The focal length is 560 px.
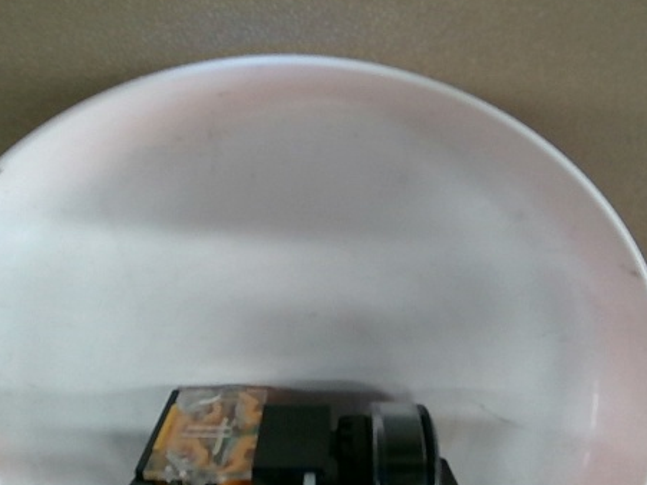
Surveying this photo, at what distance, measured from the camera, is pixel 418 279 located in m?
0.14

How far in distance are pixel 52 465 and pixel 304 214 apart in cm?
9.6

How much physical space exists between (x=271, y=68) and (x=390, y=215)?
44mm

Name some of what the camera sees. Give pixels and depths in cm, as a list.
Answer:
- pale pink plate (280, 221): 13.3 cm

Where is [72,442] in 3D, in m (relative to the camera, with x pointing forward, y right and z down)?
(0.146, -0.067, 0.053)

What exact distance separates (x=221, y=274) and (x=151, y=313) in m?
0.02

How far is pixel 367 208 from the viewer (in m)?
0.13

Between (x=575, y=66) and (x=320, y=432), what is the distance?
0.10 metres

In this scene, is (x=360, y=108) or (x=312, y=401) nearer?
(x=360, y=108)

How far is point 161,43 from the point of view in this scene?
0.412 ft

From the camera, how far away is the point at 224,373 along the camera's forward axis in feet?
0.47

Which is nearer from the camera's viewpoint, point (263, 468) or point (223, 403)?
point (263, 468)

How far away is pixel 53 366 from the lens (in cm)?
13.9

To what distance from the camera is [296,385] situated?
147 millimetres

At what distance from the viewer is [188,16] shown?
12.4 cm

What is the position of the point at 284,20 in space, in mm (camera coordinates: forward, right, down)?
(125, -8, -48)

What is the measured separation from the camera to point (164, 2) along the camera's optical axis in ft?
0.41
